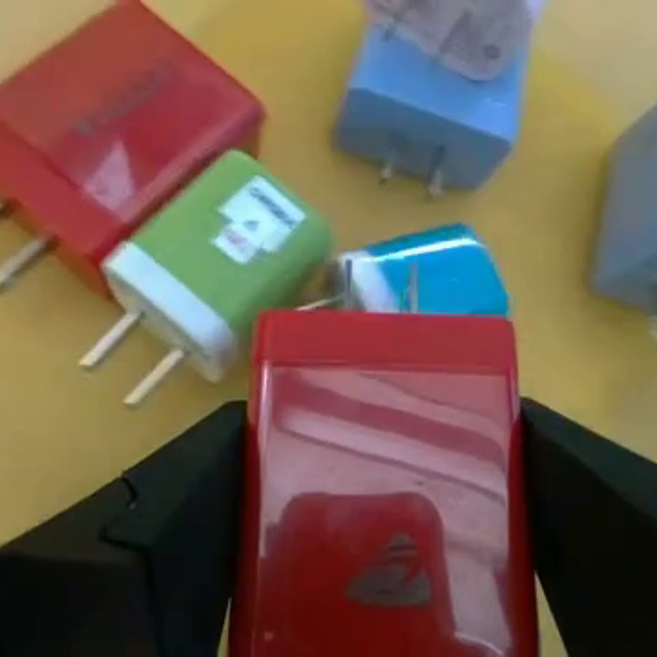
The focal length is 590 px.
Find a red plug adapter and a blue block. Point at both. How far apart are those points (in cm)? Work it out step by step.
Red plug adapter: at (108, 121), depth ≈ 12.7 cm
Blue block: at (426, 112), depth ≈ 14.0 cm
Gap in the image plane ≈ 7.1 cm
Depth gap = 14.0 − 12.7 = 1.3 cm
Straight-line distance = √(gap in the image plane² + depth gap²) = √(7.1² + 1.3²) = 7.2 cm
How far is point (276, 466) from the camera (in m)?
0.085
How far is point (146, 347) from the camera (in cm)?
14.6
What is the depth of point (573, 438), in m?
0.086
